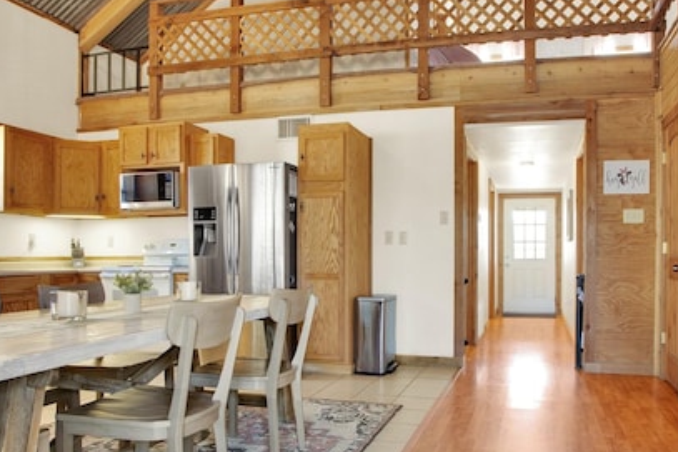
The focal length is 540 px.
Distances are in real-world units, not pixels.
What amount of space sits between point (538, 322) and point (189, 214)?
208 inches

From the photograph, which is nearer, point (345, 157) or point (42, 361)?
point (42, 361)

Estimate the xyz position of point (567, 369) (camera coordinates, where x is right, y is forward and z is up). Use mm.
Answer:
(1960, 4389, -1230)

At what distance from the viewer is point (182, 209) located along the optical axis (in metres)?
5.42

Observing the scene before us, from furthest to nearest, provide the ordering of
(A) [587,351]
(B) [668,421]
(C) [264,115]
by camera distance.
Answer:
(C) [264,115]
(A) [587,351]
(B) [668,421]

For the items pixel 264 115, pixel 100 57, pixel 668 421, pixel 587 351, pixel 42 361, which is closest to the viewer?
pixel 42 361

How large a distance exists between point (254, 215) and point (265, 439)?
7.07ft

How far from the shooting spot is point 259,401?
2813 mm

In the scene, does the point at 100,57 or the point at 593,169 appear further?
the point at 100,57

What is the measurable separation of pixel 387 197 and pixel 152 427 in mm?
3379

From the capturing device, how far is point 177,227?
5803mm

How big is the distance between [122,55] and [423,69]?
3718 mm

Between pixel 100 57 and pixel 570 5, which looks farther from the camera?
pixel 100 57

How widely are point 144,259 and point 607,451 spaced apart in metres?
4.68

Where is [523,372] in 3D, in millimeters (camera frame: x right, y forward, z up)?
(1554, 4335, -1231)

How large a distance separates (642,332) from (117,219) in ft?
17.2

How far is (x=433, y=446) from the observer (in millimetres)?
2684

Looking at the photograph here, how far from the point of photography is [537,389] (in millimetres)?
3758

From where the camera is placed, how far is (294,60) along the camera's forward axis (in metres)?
5.30

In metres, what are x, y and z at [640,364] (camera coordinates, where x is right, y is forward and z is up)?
(2.46, 4.10, -1.13)

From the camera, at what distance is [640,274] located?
4140 millimetres

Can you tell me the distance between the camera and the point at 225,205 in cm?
474

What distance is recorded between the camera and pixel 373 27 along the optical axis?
4.99 m
